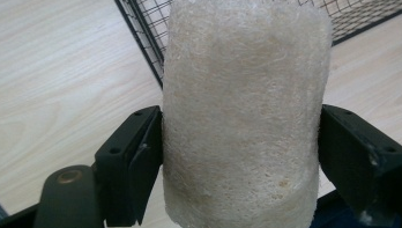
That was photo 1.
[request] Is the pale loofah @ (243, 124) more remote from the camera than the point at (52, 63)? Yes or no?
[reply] no
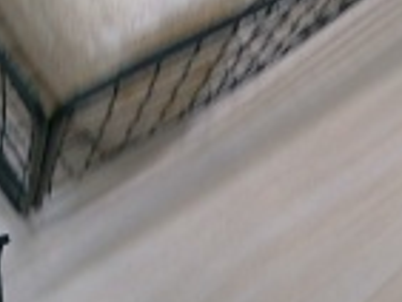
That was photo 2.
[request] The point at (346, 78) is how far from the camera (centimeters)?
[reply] 27.3 centimeters or so.
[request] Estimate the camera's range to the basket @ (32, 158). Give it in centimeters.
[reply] The camera is 15.9 centimeters from the basket @ (32, 158).
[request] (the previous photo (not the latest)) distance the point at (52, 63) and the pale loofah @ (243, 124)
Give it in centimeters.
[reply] approx 25.0 centimeters
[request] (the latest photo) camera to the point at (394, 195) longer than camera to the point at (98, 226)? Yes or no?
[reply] yes
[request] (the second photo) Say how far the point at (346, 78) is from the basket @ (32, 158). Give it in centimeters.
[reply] Looks like 15.8 centimeters.
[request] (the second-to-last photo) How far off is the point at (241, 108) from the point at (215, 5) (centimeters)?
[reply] roughly 3.0 centimeters
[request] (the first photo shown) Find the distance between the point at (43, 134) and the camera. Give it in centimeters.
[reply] The point at (43, 134) sits about 27.5 centimeters away.
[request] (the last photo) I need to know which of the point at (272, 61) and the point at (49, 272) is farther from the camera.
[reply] the point at (272, 61)
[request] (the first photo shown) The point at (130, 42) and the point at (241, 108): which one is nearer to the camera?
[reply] Pretty sure it's the point at (241, 108).
